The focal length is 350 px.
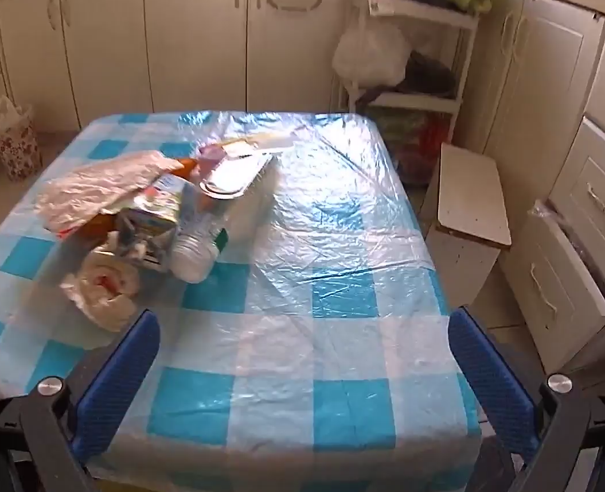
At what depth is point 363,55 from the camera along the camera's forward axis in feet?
2.93

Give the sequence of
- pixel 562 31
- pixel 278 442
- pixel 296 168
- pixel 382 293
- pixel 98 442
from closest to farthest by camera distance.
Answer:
pixel 98 442 < pixel 278 442 < pixel 382 293 < pixel 296 168 < pixel 562 31

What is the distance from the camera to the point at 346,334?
0.24 m

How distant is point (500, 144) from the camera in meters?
0.85

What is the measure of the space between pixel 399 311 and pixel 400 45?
0.88m

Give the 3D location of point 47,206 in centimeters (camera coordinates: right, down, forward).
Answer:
(-21.4, -2.7, 23.8)

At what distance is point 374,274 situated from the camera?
0.931ft

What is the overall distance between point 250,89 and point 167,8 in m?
0.43

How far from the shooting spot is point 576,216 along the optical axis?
0.60 metres

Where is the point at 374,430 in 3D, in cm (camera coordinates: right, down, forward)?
(4.2, 11.1, 18.6)

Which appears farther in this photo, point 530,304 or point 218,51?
point 218,51

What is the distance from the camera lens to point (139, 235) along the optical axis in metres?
0.23

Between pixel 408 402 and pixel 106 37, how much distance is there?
140.4cm

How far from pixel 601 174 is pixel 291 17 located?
0.97m

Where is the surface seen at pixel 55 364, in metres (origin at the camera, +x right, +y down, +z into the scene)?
(-0.181, 0.092, 0.203)

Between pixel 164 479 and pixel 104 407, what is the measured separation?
0.508 feet

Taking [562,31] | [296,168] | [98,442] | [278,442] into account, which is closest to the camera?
[98,442]

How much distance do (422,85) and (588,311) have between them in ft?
2.54

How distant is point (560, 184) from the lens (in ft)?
2.12

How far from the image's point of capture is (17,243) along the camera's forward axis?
27.3cm

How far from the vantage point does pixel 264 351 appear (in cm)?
22.9

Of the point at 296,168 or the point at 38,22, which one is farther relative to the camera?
the point at 38,22

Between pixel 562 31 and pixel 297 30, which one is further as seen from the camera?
pixel 297 30
